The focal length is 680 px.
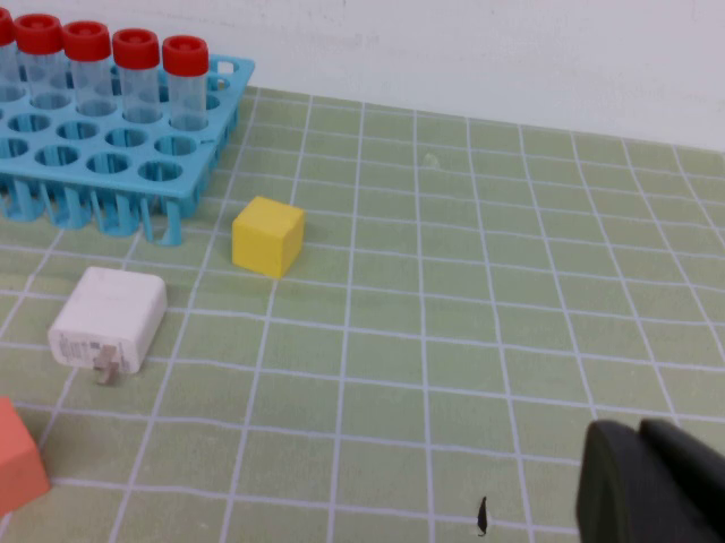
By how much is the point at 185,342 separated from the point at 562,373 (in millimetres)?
224

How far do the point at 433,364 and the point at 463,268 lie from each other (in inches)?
3.86

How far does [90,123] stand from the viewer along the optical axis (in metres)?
0.459

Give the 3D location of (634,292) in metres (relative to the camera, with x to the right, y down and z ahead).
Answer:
(0.196, 0.009, 0.481)

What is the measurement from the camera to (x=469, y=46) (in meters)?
0.604

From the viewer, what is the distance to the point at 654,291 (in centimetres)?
48.5

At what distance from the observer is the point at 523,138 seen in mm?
629

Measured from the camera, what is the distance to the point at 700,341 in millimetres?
452

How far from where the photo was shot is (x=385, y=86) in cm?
63.4

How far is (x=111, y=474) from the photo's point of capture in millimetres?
329

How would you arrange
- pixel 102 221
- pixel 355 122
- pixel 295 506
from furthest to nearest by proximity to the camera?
pixel 355 122, pixel 102 221, pixel 295 506

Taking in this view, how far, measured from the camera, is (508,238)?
0.512 m

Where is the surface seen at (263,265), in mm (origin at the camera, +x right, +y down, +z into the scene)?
(-59, -9, 444)

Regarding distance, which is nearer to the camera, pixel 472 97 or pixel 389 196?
pixel 389 196

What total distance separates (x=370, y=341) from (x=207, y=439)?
116mm

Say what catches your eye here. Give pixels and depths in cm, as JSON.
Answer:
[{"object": "rack", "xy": [113, 153], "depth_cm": 44.0}]

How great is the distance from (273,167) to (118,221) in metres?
0.137

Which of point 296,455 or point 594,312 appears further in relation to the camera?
point 594,312
